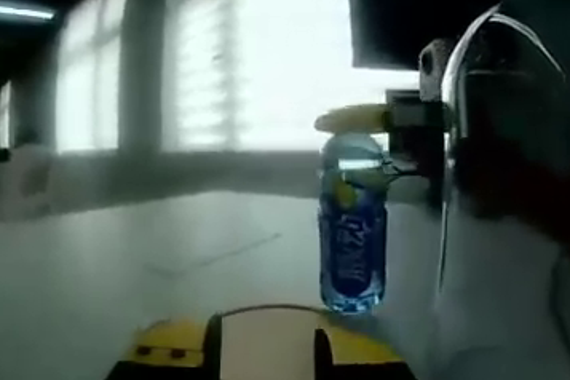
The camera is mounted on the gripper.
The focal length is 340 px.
Q1. Robot gripper fingers open to 0.029 meters: is the blue Mizone bottle too wide to fit between them? Write 1 for yes and 0 for no.
A1. 1

Q2. How should the dark monitor at pixel (401, 11) be displaced, using the camera's left/right, up/down and forward/back directions, so that it sits where the blue Mizone bottle at pixel (352, 197) is? Answer in m. Use signs: + is right and up and forward.
A2. -0.357, -0.575, -0.695

